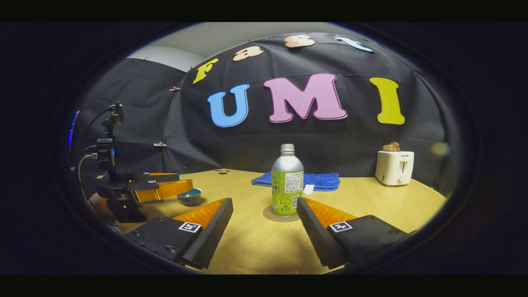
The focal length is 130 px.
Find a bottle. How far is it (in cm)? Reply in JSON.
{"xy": [286, 186], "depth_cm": 22.6}
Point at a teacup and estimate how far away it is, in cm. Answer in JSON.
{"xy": [189, 197], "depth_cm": 27.0}
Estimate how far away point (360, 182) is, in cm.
42.7
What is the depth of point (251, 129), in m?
0.65
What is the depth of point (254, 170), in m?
0.73
